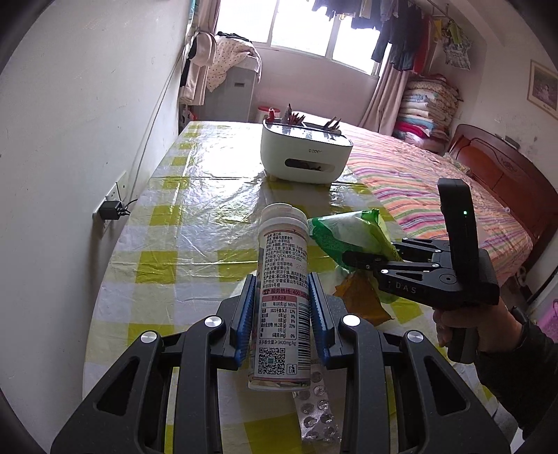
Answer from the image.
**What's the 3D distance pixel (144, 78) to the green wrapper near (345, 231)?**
Approximately 94.9 centimeters.

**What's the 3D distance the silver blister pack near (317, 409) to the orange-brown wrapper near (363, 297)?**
Approximately 12.8 centimeters.

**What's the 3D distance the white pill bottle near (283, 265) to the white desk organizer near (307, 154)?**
Approximately 36.7 centimeters.

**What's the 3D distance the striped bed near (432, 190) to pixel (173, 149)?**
Approximately 94.1 centimeters.

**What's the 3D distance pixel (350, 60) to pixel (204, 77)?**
Approximately 202.4 centimeters.

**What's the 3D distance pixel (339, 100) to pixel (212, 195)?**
Approximately 269.5 centimeters.

